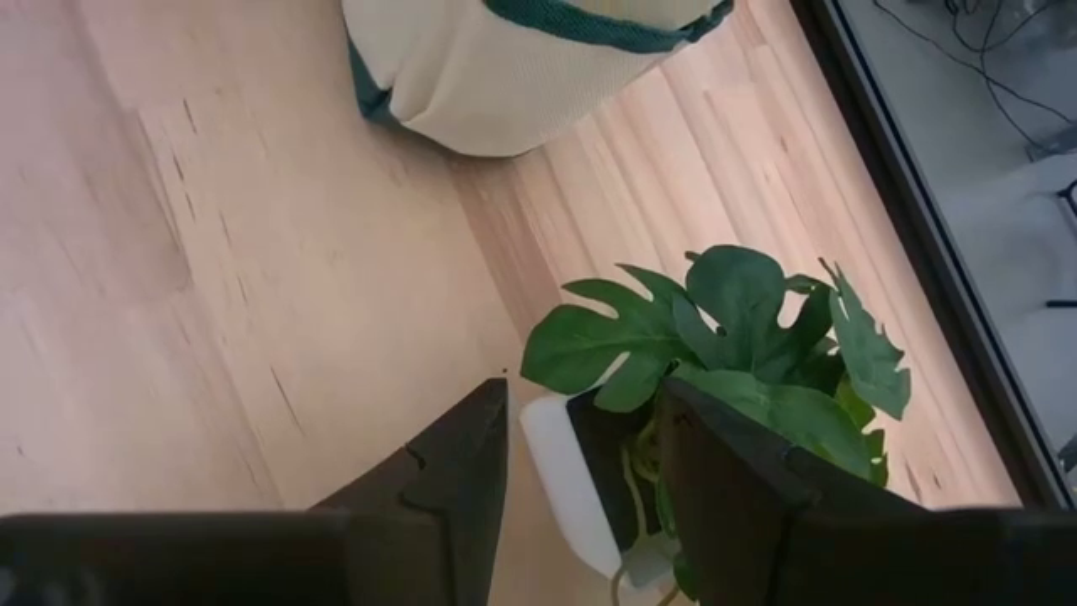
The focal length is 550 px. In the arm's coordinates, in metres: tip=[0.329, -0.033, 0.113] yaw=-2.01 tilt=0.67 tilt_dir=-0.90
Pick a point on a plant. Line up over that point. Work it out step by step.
Plant: at (805, 381)
Going straight down, the gripper lands at: (455, 416)
Error right in the image ≈ 0.070 m
Error up in the image ≈ 0.007 m
Image right, in the arm's axes = (cos(yaw), sin(yaw)) = (cos(-2.01), sin(-2.01)) = (-0.425, -0.905)
Image up, in the arm's axes = (-sin(yaw), cos(yaw)) = (0.905, -0.425)
Move = error right · image right + error up · image up = 0.070 · (-0.425, -0.905) + 0.007 · (0.905, -0.425) = (-0.023, -0.066) m
Goal = tip + move = (0.329, -0.033) + (-0.023, -0.066) = (0.306, -0.099) m
Length of the move = √((-0.023)² + (-0.066)²) = 0.070 m
Lined up before the move (within 0.02 m)? 0.070 ≥ 0.02, so no
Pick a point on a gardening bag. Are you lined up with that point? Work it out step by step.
Gardening bag: at (480, 73)
Going straight down, the gripper lands at: (455, 416)
Error right in the image ≈ -0.013 m (measured parallel to the ground, though from here the point appears right of the landing spot)
Error up in the image ≈ 0.107 m
Image right, in the arm's axes = (cos(yaw), sin(yaw)) = (cos(-2.01), sin(-2.01)) = (-0.425, -0.905)
Image up, in the arm's axes = (-sin(yaw), cos(yaw)) = (0.905, -0.425)
Move = error right · image right + error up · image up = -0.013 · (-0.425, -0.905) + 0.107 · (0.905, -0.425) = (0.102, -0.034) m
Goal = tip + move = (0.329, -0.033) + (0.102, -0.034) = (0.431, -0.067) m
Length of the move = √(0.102² + (-0.034)²) = 0.108 m
Lined up (within 0.02 m)? 0.108 ≥ 0.02, so no
